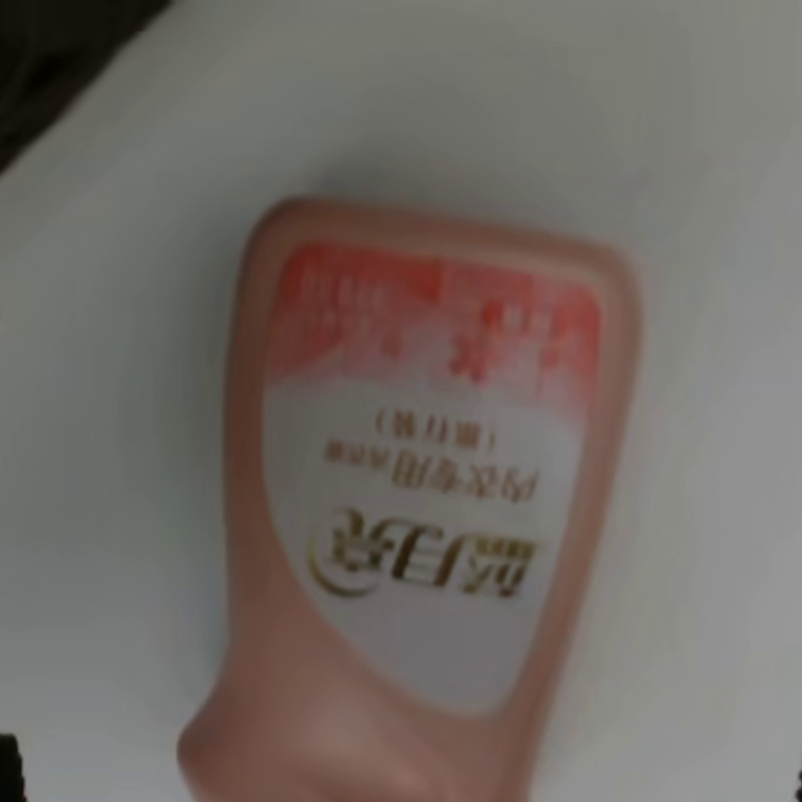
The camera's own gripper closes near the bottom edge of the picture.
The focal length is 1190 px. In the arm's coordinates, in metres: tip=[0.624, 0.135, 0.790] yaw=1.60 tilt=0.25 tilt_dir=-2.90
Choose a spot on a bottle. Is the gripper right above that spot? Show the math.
Bottle: pixel (430, 371)
Spot straight below the gripper: (411, 680)
Error right in the image ≈ 0.002 m
Error up in the image ≈ 0.039 m
Image right, in the arm's axes = (cos(yaw), sin(yaw)) = (cos(1.60), sin(1.60)) = (-0.029, 1.000)
Image up, in the arm's axes = (-sin(yaw), cos(yaw)) = (-1.000, -0.029)
Move = error right × image right + error up × image up = 0.002 × (-0.029, 1.000) + 0.039 × (-1.000, -0.029) = (-0.039, 0.001) m
Goal = tip + move = (0.624, 0.135) + (-0.039, 0.001) = (0.585, 0.136) m
Distance to move = √((-0.039)² + 0.001²) = 0.039 m
Lined up (within 0.02 m)? 0.039 ≥ 0.02, so no
